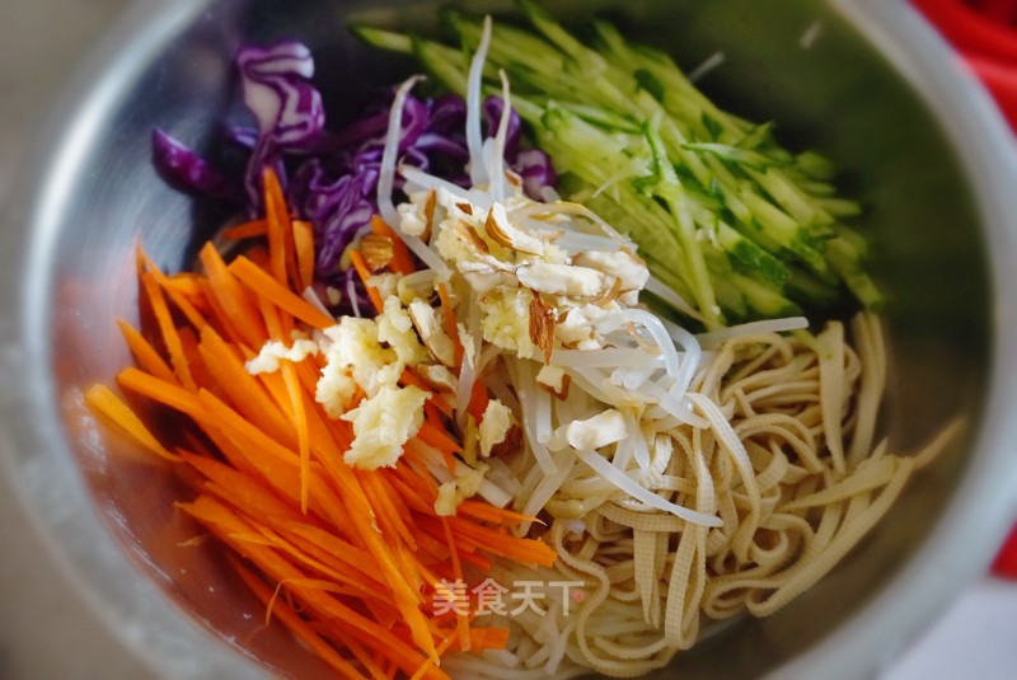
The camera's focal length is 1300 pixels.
Relative to the camera, the carrot strip at pixel (294, 402) sits at a depth of 29cm.
